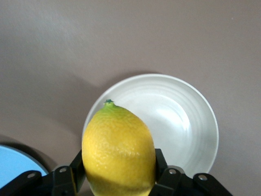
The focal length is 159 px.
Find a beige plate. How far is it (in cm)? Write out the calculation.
Location: (179, 118)
Edge pixels: (102, 94), (218, 142)
Apparent size = √((218 − 102)² + (142 − 94)²) = 126 px
Physical size ≈ 18.5 cm
Distance from the camera = focal length × physical size ÷ apparent size = 159 × 18.5 ÷ 126 = 23.3 cm
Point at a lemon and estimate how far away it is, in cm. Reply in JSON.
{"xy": [118, 151], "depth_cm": 11.4}
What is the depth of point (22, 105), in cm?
23.1
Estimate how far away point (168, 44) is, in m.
0.233
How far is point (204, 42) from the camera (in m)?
0.236
